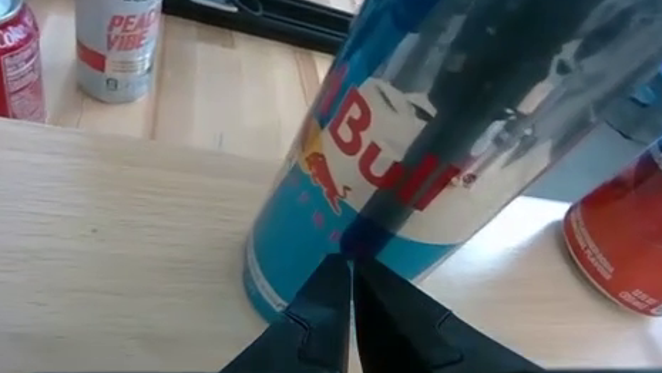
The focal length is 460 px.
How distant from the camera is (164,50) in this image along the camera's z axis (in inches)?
17.38

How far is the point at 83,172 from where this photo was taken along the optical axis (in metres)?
0.156

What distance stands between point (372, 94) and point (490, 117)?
2.3cm

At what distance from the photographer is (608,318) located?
0.216m

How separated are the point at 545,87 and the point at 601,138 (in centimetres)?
309.0

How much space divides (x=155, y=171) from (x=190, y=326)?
60 mm

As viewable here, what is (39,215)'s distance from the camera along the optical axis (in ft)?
0.461

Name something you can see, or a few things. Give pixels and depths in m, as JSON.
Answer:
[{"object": "Red Bull can", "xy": [439, 161], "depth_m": 0.095}]

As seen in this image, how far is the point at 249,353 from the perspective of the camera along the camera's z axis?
2.45 inches

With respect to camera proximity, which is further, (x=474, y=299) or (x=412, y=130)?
(x=474, y=299)

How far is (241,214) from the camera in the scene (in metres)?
0.171

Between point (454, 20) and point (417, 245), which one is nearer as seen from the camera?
point (454, 20)

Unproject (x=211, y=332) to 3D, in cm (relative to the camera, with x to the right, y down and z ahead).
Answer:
(-3.6, 4.4, 13.9)

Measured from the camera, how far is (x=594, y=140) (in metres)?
2.694

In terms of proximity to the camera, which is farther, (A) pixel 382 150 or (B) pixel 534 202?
(B) pixel 534 202

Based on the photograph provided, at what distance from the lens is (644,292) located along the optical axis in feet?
0.673

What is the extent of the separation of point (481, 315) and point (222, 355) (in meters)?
0.105

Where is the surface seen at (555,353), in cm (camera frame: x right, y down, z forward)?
(9.2, 6.8, 18.9)
